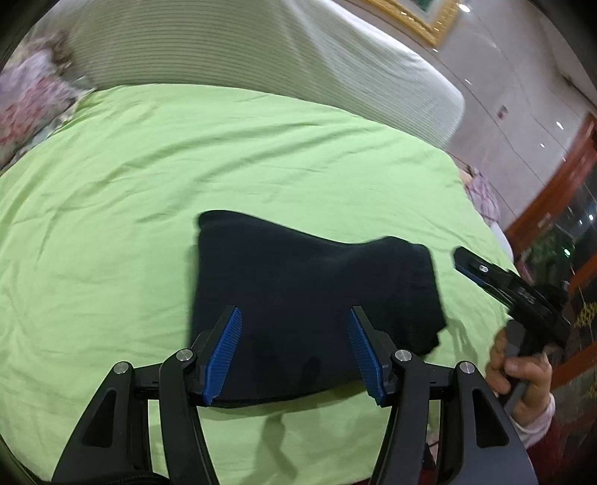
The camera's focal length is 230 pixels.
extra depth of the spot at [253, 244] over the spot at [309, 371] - 0.032m.
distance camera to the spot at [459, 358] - 0.251m.
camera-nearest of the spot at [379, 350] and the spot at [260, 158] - The spot at [379, 350].
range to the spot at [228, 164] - 0.303m.
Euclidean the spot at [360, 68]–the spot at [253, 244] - 0.605m.
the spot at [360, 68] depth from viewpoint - 0.466m.
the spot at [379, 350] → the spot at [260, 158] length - 0.321m.
